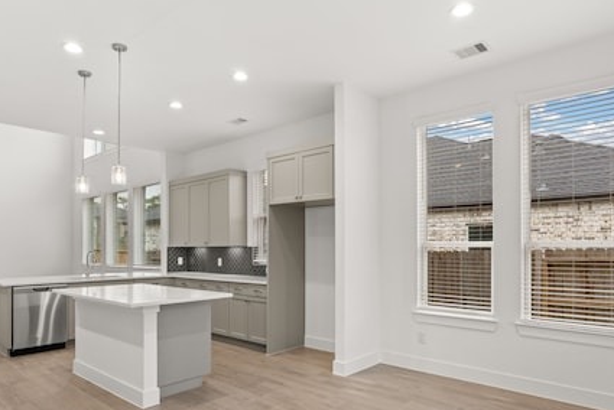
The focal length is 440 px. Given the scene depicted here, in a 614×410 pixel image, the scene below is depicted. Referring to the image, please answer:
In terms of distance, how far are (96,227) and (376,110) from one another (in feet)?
27.6

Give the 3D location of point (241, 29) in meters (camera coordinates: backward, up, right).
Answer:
(-3.56, 1.36, -0.52)

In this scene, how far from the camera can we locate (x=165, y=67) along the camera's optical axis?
4267mm

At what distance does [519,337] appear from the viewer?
390 centimetres

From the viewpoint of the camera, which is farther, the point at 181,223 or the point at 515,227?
the point at 181,223

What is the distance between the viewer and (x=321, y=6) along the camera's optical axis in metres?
3.25

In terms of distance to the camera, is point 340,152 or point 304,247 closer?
point 340,152

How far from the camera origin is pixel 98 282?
19.2 ft

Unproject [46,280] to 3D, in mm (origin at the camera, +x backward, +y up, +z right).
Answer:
(-5359, -967, -3292)

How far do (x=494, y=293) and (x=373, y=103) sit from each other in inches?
94.5

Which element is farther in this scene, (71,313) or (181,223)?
(181,223)

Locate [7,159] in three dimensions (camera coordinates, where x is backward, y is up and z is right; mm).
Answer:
(-10549, 1079, -7279)

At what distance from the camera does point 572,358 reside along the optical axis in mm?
3598

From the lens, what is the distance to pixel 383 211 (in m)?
4.92

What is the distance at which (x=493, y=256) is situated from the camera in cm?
413

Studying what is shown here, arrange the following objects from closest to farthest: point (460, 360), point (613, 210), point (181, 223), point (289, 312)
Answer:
point (613, 210) < point (460, 360) < point (289, 312) < point (181, 223)

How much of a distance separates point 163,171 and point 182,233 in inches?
51.7

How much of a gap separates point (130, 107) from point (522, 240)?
4628 millimetres

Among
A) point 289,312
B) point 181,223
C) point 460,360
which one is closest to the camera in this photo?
point 460,360

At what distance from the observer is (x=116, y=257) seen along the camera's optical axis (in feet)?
32.3

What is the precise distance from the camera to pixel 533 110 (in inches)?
160

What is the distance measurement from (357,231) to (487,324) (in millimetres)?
1539

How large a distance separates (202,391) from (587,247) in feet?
11.7
